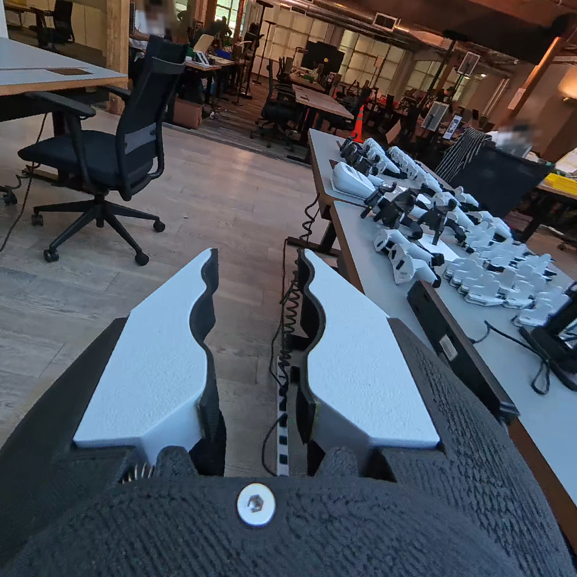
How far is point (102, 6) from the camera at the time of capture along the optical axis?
4.42m

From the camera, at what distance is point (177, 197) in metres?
2.41

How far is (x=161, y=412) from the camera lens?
6.6 cm

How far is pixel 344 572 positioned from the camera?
0.149 ft

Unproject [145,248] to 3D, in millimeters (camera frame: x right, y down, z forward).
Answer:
(-831, -243, 1779)

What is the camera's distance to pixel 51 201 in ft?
6.04

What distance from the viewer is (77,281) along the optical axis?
1419 millimetres

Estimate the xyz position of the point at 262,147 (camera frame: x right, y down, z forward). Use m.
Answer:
(-0.386, -1.995, 4.417)

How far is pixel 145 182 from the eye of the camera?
5.282ft

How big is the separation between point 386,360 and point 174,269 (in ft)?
5.78

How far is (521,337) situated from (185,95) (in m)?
5.31

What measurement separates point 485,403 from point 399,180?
1.28 metres

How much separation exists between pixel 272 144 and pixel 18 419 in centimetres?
461.8

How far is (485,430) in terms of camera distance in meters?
0.07

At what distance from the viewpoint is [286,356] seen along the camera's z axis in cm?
144.6

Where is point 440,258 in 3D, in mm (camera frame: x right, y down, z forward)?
(329, -72, 743)

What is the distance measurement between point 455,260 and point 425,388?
840mm

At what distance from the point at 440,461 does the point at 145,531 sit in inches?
2.03
